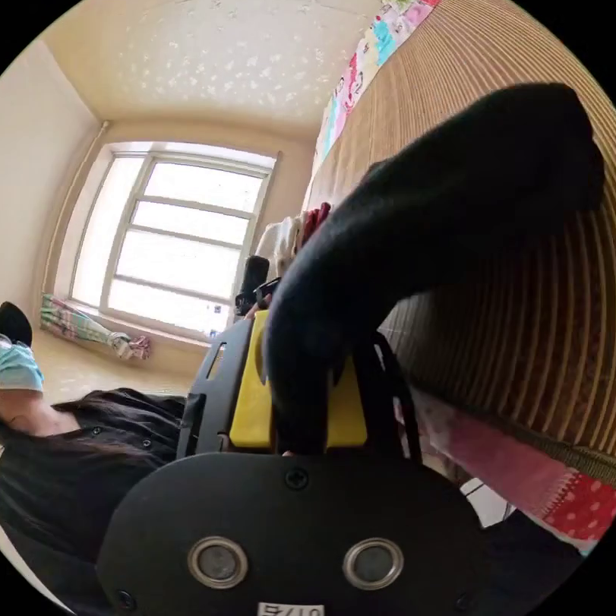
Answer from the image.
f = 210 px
Operator: Along the viewing direction, how far away is the spot at pixel (125, 208)? Use a full sentence.
Robot: By my estimate, the spot at pixel (125, 208) is 1.44 m from the camera.
Operator: Quick check: how far is the spot at pixel (125, 208) from the spot at pixel (222, 320)? Use a full sentence.
Robot: Between the spot at pixel (125, 208) and the spot at pixel (222, 320), the distance is 1.48 m.
Operator: Work out how far the spot at pixel (208, 322) is from the camera's viewpoint. Use a full sentence.
Robot: From the viewpoint of this photo, the spot at pixel (208, 322) is 1.68 m away.
Operator: Need depth of the spot at pixel (114, 355) from the camera. Use a full sentence.
Robot: The camera sees the spot at pixel (114, 355) at a depth of 1.31 m.
Operator: How far back from the lens is the spot at pixel (181, 356)? Use a full sentence.
Robot: Seen from the camera, the spot at pixel (181, 356) lies at a depth of 1.48 m.
Operator: I need to know if the spot at pixel (181, 313) is closer than 0.68 m to the camera. Return a boolean.
Robot: false
Operator: What's the distance to the spot at pixel (191, 358) from the camera position? Use a full sentence.
Robot: The spot at pixel (191, 358) is at a depth of 1.50 m.
Operator: I'd like the distance from the camera to the spot at pixel (222, 320). Use a full sentence.
Robot: Along the camera's viewing axis, the spot at pixel (222, 320) is 1.71 m out.
